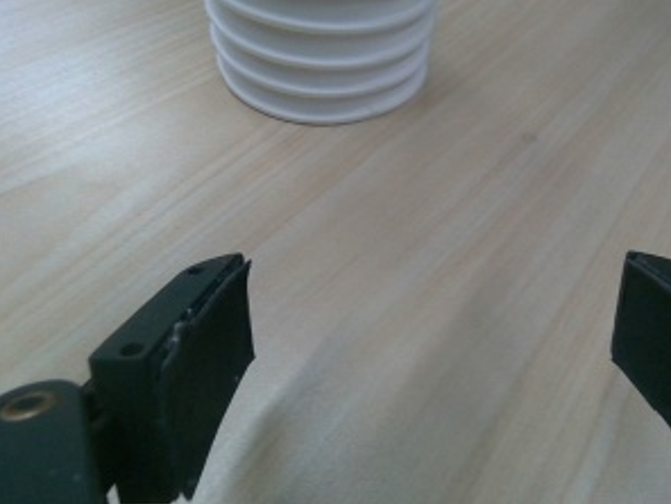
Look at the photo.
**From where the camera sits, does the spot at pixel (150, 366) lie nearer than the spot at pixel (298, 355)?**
Yes

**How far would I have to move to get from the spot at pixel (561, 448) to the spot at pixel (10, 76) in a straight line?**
~222 millimeters

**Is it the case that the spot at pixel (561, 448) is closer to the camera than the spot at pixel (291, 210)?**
Yes

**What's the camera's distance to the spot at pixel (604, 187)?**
~168 millimeters

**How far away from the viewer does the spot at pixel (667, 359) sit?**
~76 millimeters

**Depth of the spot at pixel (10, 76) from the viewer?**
~193 millimeters

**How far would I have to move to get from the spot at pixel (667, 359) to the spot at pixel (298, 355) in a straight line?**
~83 millimeters

